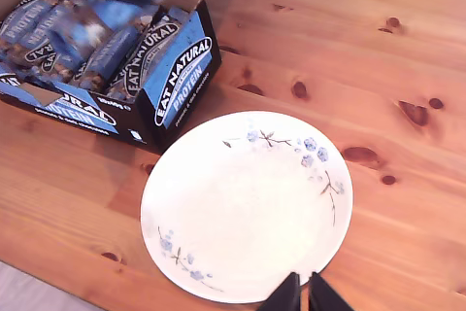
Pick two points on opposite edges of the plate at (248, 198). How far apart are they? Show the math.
Physical span ≈ 19.4 cm
Edge pixels: (147, 246), (346, 166)
Span in pixels = √((346 - 147)² + (246 - 166)²) = 214 px
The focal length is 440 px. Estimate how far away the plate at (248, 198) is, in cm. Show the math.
Distance = focal length × physical span / span in pixels = 440 × 19.4 / 214 = 39.9 cm
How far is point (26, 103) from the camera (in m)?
0.492
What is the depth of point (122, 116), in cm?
42.0
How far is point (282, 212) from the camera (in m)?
0.425
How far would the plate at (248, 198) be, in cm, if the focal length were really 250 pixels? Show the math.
Distance = focal length × physical span / span in pixels = 250 × 19.4 / 214 = 22.7 cm
